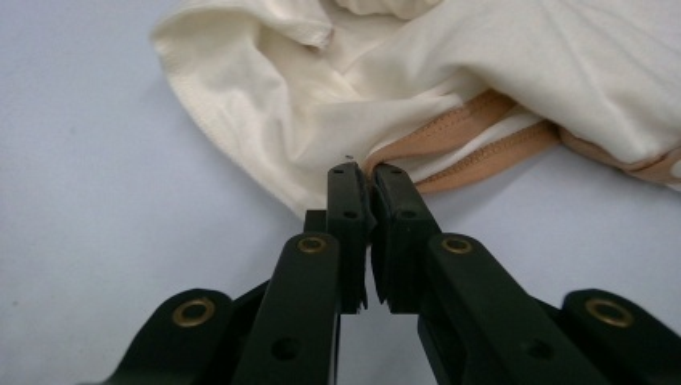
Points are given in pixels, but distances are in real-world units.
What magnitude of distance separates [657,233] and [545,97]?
0.201 feet

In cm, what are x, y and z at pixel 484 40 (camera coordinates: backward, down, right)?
(-12.3, -5.4, 5.2)

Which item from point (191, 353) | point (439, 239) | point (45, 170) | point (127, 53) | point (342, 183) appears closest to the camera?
point (191, 353)

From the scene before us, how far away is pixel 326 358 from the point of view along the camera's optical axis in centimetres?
4.9

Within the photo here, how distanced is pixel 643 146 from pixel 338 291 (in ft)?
0.376

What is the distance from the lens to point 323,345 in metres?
0.051

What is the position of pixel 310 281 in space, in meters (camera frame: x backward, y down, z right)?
(-0.063, 0.016, -0.005)

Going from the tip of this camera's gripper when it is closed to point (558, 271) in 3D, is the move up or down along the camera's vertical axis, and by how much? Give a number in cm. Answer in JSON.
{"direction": "down", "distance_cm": 2.0}

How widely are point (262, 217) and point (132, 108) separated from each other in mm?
83

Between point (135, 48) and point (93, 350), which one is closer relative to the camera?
point (93, 350)

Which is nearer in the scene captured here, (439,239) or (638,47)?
(439,239)

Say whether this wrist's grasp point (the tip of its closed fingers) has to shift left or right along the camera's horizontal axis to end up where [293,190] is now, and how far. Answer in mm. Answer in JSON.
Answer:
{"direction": "left", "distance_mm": 26}

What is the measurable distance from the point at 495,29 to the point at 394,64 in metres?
0.039

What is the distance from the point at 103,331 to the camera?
4.52 inches

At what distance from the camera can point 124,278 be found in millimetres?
122

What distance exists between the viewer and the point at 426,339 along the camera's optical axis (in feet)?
0.250

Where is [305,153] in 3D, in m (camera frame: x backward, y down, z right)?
(-0.117, -0.013, -0.011)

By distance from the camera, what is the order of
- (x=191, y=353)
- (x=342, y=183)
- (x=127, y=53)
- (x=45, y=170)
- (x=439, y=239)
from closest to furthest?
(x=191, y=353), (x=439, y=239), (x=342, y=183), (x=45, y=170), (x=127, y=53)

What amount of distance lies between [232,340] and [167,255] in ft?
0.253

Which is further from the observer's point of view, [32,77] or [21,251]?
[32,77]

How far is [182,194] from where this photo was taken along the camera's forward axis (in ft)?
0.441

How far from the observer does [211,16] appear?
132mm

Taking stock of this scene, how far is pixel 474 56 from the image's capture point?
0.385 ft

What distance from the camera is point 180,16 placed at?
0.414ft

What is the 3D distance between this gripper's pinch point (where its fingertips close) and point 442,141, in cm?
3.3

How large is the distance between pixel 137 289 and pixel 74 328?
2.2 cm

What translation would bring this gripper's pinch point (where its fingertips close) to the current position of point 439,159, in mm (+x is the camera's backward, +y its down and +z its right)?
(-6, -18, 24)
